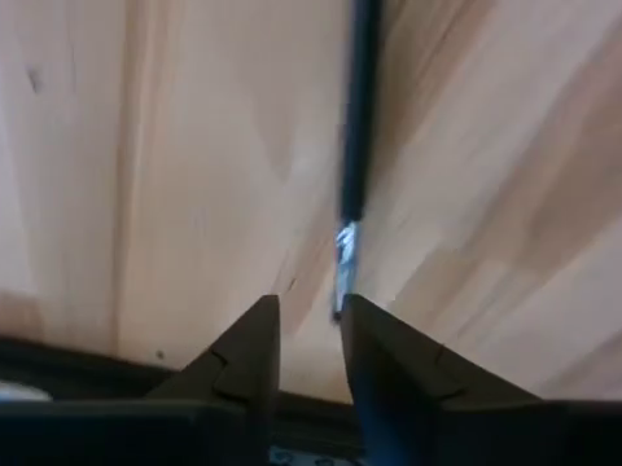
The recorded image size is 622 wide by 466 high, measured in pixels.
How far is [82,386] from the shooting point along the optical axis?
17.9 cm

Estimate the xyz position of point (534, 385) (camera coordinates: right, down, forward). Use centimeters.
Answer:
(10.2, 7.0, 20.0)

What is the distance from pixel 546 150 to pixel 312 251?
72 mm

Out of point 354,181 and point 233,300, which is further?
point 233,300

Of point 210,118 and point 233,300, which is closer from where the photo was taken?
point 210,118

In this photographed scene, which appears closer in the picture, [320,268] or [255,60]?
[255,60]

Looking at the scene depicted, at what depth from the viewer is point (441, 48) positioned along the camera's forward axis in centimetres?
9.7

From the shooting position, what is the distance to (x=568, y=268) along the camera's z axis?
0.146 meters

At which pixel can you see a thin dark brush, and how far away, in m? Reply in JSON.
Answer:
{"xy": [354, 117], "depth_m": 0.108}

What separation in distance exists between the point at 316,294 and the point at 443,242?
48mm

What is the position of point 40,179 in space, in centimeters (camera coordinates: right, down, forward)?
(-8.2, -1.6, 12.0)

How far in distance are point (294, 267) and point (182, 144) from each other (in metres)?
0.058

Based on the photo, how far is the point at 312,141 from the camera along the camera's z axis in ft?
0.369

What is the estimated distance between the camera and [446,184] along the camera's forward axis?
122mm

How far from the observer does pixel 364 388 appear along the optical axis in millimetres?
89

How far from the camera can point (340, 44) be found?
96 millimetres

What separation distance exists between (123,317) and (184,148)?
0.297ft

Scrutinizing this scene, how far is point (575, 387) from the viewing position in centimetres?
20.1
